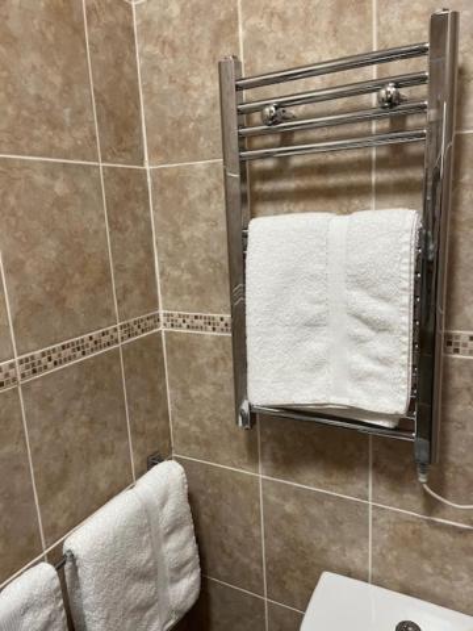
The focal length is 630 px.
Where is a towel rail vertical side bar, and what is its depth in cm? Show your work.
Position in the image: (434, 230)
Edge pixels: (422, 479), (446, 9)
Size in pixels = √((446 − 422)² + (479 − 9)²) = 471 px
Physical size ≈ 75.9 cm
Distance = focal length × physical size ÷ size in pixels = 630 × 75.9 ÷ 471 = 101.5 cm
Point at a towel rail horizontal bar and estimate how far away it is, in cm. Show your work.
Position in the image: (334, 66)
Edge pixels: (235, 84), (427, 47)
Size in pixels = √((427 − 235)² + (84 − 47)²) = 196 px
Physical size ≈ 32.2 cm
Distance = focal length × physical size ÷ size in pixels = 630 × 32.2 ÷ 196 = 103.5 cm
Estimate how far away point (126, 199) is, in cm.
131.6
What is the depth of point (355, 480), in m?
1.271
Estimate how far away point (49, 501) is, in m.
1.168
